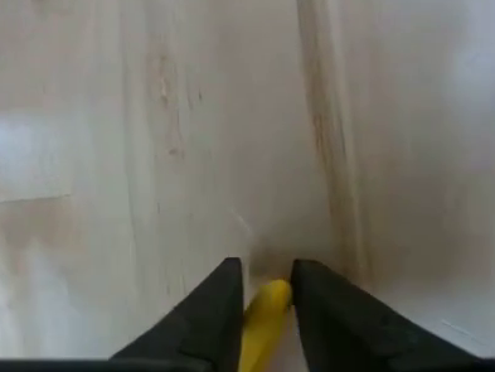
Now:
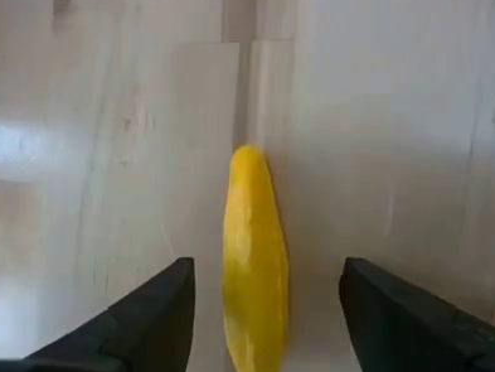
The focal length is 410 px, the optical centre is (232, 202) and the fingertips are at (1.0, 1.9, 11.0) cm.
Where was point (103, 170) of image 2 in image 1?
[149, 165]
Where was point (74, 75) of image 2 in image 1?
[79, 54]
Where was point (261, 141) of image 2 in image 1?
[345, 93]
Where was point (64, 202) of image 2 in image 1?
[109, 208]
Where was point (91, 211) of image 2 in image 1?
[145, 213]
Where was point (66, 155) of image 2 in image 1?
[96, 154]
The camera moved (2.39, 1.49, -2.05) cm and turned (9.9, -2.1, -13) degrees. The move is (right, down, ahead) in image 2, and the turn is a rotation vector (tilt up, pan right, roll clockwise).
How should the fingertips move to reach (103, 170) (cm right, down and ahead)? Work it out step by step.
Same point in image 1: (149, 165)
Lens distortion: small
Corrected for the turn = (149, 165) rotated by (-9.9, 2.1, 13) degrees = (167, 220)
Parallax in x = 167 − 103 = 64 px
Pixels from centre = 167 − 232 = -65 px
Depth = (focal length × move right − pixels from centre × move ahead) / parallax = (410 × 2.39 − (-65) × (-2.05)) / 64 = (979.9 − 133.25) / 64 = 846.65 / 64 = 13.2 cm
Right of the camera = (x − centre x) × depth / focal length = (103 − 232) × 13.2 / 410 = -4.2 cm
Down from the camera = (y − centre y) × depth / focal length = (170 − 202) × 13.2 / 410 = -1.0 cm
Offset = (right, down, depth) − fingertips = (-4.2, -1.0, 13.2) − (1.0, 1.9, 11.0) = (-5.2, -2.9, 2.2) cm
Would the fingertips close on that exact spot? no
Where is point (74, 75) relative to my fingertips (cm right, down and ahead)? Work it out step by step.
Same point in image 1: (79, 54)
Lens distortion: small
Corrected for the turn = (79, 54) rotated by (-9.9, 2.1, 13) degrees = (130, 104)
Parallax in x = 130 − 74 = 56 px
Pixels from centre = 130 − 232 = -102 px
Depth = (focal length × move right − pixels from centre × move ahead) / parallax = (410 × 2.39 − (-102) × (-2.05)) / 56 = (979.9 − 209.1) / 56 = 770.8 / 56 = 13.8 cm
Right of the camera = (x − centre x) × depth / focal length = (74 − 232) × 13.8 / 410 = -5.3 cm
Down from the camera = (y − centre y) × depth / focal length = (75 − 202) × 13.8 / 410 = -4.3 cm
Offset = (right, down, depth) − fingertips = (-5.3, -4.3, 13.8) − (1.0, 1.9, 11.0) = (-6.3, -6.2, 2.8) cm
Would the fingertips close on that exact spot? no
